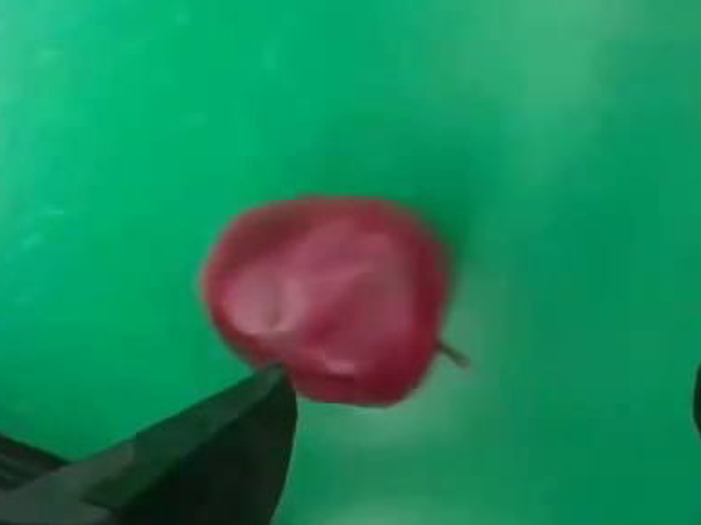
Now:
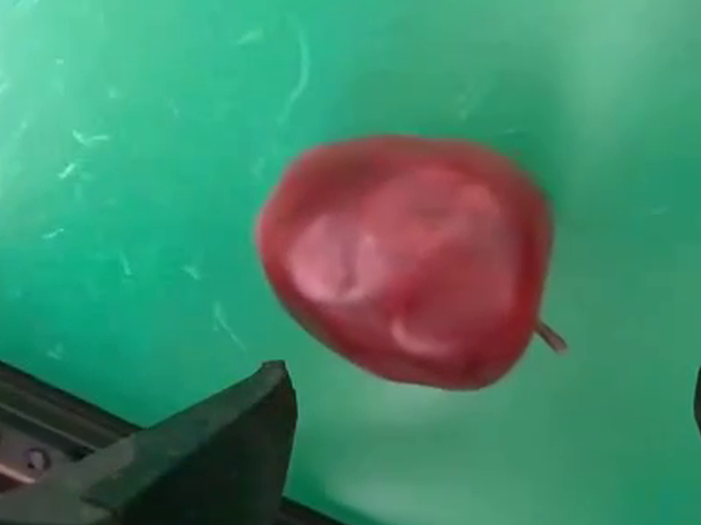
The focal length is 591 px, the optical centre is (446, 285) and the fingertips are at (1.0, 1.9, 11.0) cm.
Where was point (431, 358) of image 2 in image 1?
[347, 375]
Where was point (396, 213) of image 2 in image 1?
[314, 259]
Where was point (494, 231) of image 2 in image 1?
[393, 270]
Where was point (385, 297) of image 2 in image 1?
[307, 327]
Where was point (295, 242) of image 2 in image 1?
[232, 288]
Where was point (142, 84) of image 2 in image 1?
[99, 163]
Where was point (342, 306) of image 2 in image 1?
[272, 337]
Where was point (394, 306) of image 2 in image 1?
[315, 334]
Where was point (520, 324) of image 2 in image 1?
[421, 344]
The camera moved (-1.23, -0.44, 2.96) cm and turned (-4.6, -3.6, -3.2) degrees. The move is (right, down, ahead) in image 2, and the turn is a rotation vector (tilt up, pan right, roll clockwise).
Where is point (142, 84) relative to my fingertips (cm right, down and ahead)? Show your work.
Same point in image 1: (99, 163)
Lens distortion: small
Without the rotation = (99, 163) rotated by (4.6, 3.6, 3.2) degrees = (149, 100)
Disparity in y = 100 - 84 = 16 px
Pixels from centre = 100 - 285 = -185 px
Depth = (focal length × move down - pixels from centre × move ahead) / disparity = (591 × (-0.44) - (-185) × 2.96) / 16 = (-260.04 - (-547.6)) / 16 = 287.56 / 16 = 18.0 cm
Right of the camera ≈ -9.4 cm
Down from the camera ≈ -6.2 cm
Offset = (right, down, depth) - fingertips = (-9.4, -6.2, 18.0) - (1.0, 1.9, 11.0) = (-10.4, -8.1, 7.0) cm
Between the fingers? no
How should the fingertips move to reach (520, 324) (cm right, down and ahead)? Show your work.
Same point in image 1: (421, 344)
Lens distortion: small
Without the rotation = (421, 344) rotated by (4.6, 3.6, 3.2) degrees = (456, 296)
Disparity in x = 456 - 520 = -64 px
Pixels from centre = 456 - 446 = 10 px
Depth = (focal length × move right - pixels from centre × move ahead) / disparity = (591 × (-1.23) - 10 × 2.96) / (-64) = (-726.93 - 29.6) / (-64) = -756.53 / (-64) = 11.8 cm
Right of the camera = (x - centre x) × depth / focal length = (520 - 446) × 11.8 / 591 = 1.5 cm
Down from the camera = (y - centre y) × depth / focal length = (324 - 285) × 11.8 / 591 = 0.8 cm
Offset = (right, down, depth) - fingertips = (1.5, 0.8, 11.8) - (1.0, 1.9, 11.0) = (0.5, -1.1, 0.8) cm
Between the fingers? maybe
